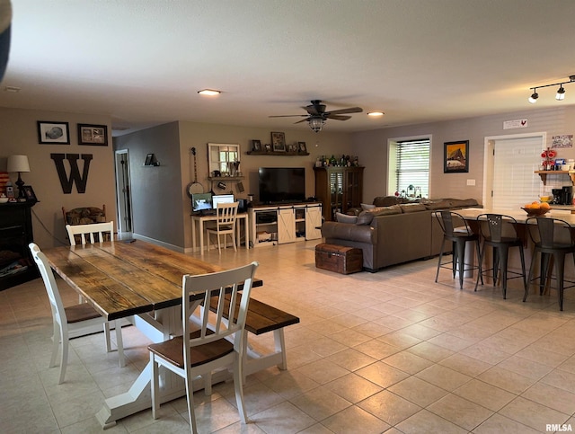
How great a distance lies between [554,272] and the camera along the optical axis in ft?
14.9

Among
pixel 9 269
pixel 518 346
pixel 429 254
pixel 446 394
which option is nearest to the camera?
pixel 446 394

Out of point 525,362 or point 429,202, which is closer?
point 525,362

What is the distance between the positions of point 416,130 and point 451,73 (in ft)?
14.9

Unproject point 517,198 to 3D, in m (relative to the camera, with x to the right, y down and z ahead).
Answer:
(4.07, -0.33, 7.20)

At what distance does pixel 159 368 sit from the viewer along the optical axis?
2.52 m

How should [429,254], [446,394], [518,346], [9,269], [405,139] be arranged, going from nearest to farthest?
[446,394], [518,346], [9,269], [429,254], [405,139]

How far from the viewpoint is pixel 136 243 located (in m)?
3.94

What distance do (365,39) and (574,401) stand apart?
9.08 ft

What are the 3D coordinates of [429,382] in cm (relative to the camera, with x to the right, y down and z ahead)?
(94, 110, 271)

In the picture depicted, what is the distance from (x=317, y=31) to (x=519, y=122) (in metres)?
5.53

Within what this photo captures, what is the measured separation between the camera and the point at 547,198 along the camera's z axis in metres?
6.57

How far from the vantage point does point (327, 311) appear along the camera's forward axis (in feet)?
13.5

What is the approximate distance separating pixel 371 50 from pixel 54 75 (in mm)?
3020

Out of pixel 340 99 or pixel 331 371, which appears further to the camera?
pixel 340 99

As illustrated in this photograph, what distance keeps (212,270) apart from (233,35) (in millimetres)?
1688

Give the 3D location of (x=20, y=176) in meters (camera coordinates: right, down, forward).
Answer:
(-3.73, -0.56, 5.69)

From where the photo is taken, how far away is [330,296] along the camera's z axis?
4.59 m

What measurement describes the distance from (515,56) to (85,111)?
18.5 ft

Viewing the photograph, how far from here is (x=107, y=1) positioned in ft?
7.73

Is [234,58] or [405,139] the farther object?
[405,139]

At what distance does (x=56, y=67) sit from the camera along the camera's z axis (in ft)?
12.1

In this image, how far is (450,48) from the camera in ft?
11.0
